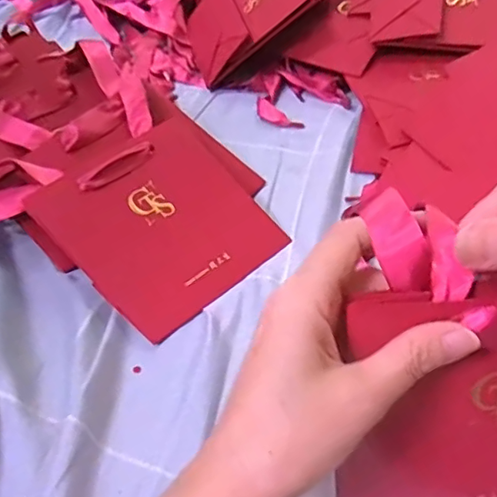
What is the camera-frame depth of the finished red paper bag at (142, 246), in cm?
40.3
